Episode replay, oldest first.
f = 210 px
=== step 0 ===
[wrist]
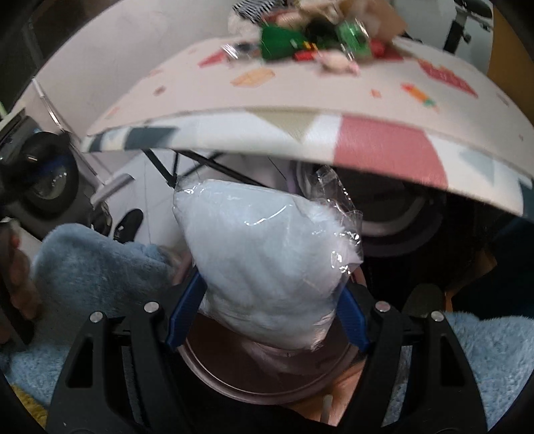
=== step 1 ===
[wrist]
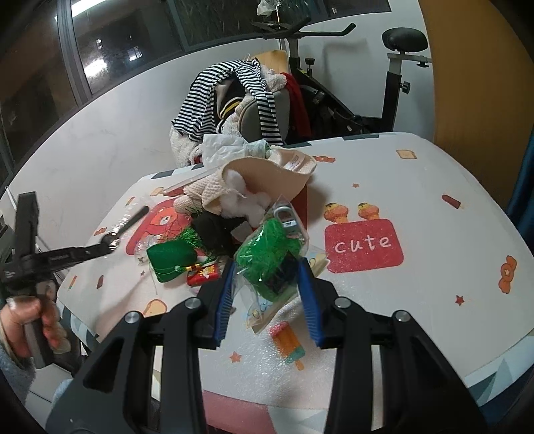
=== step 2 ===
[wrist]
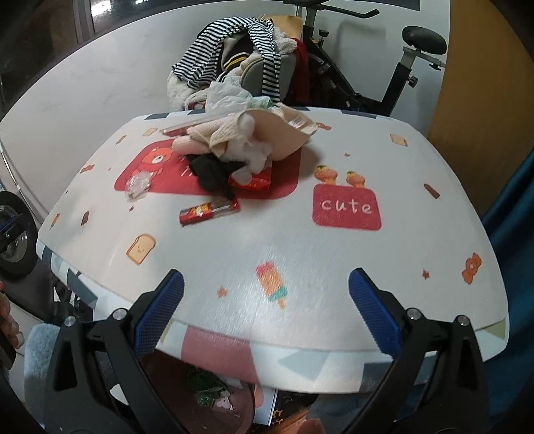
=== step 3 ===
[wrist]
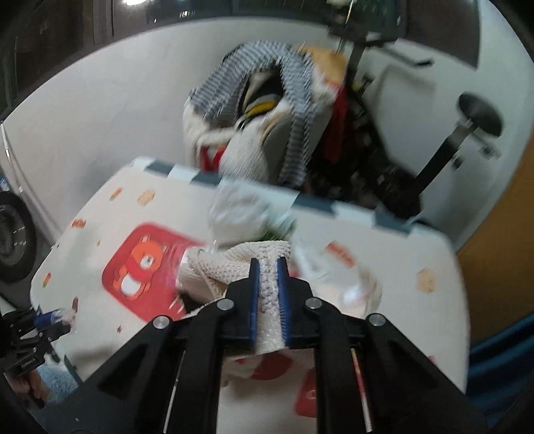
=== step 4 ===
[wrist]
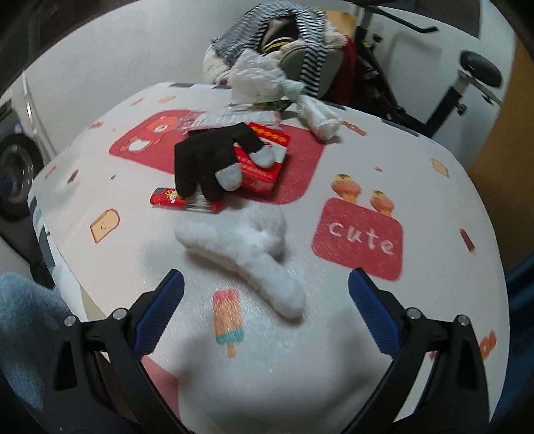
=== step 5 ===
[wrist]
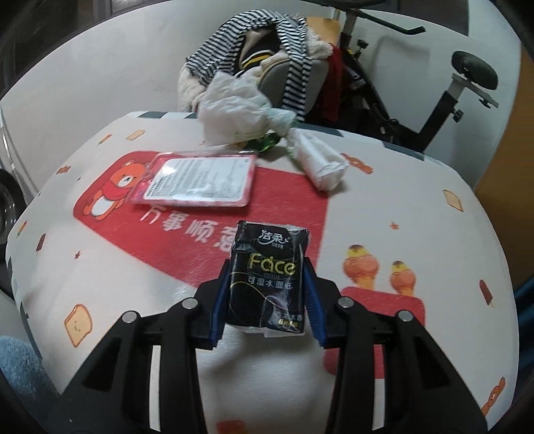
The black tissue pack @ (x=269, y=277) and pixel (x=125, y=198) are 0.249 metres apart.
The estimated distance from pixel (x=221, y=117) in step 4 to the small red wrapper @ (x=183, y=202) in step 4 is 0.175 metres.
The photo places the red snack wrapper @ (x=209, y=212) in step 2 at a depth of 0.264 metres.
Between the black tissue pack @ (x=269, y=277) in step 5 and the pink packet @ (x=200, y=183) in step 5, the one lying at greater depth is the pink packet.
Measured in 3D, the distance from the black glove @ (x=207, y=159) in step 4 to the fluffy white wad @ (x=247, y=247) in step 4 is 0.117 metres.
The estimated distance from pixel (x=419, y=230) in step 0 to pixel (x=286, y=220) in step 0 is 0.436 metres.
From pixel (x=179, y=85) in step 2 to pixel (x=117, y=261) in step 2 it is 0.903 metres.
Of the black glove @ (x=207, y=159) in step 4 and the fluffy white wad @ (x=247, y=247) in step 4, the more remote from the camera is the black glove.
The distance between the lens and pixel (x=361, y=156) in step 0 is 0.122 metres.
